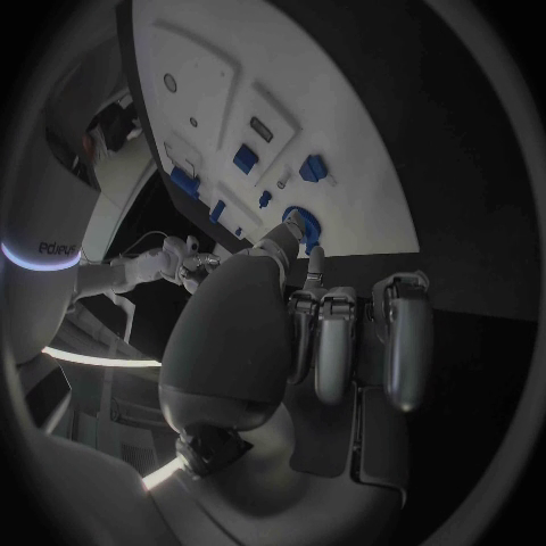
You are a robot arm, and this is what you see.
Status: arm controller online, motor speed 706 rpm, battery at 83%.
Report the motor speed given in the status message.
706 rpm
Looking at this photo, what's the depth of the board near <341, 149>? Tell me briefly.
4.2 in from the camera.
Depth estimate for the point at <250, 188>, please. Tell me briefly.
Approximately 8.8 in.
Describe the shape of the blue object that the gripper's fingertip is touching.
Round, like a ring or disc
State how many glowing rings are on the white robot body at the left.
There is one glowing ring.
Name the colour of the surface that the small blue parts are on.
White or light grey
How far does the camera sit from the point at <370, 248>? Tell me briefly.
Around 7.2 in.
